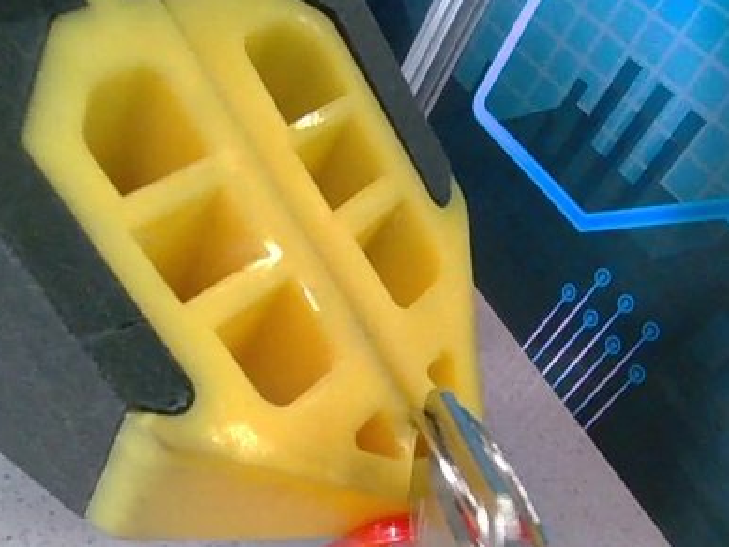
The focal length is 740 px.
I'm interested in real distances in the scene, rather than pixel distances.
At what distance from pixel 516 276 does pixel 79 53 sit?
2.464 ft

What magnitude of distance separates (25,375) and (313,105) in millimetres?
44

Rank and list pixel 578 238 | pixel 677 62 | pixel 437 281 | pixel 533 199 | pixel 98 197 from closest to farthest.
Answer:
1. pixel 98 197
2. pixel 437 281
3. pixel 677 62
4. pixel 578 238
5. pixel 533 199

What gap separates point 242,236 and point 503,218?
0.76 metres

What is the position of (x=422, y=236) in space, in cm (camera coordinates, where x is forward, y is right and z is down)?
(8.9, 0.7, -0.4)

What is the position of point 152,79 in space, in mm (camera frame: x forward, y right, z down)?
(71, -20, -18)

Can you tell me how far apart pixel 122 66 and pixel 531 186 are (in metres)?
0.74

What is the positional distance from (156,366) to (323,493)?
0.86 inches

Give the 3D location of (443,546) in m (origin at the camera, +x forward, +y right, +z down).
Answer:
(0.070, 0.008, 0.027)

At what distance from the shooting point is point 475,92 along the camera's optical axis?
848 millimetres

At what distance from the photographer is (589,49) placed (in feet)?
2.38

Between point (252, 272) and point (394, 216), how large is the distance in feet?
0.08

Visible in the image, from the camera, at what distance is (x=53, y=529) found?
1.417 feet

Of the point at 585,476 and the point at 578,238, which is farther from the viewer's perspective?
the point at 578,238

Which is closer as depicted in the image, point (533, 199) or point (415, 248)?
point (415, 248)

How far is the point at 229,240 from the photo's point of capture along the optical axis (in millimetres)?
75

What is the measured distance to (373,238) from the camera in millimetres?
88

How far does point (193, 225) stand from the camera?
0.237 feet

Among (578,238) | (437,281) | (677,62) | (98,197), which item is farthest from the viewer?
(578,238)

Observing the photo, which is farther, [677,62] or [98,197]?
[677,62]

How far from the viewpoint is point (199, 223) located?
0.239 ft

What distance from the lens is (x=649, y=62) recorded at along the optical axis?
0.67 metres

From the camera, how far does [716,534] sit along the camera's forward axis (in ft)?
1.99
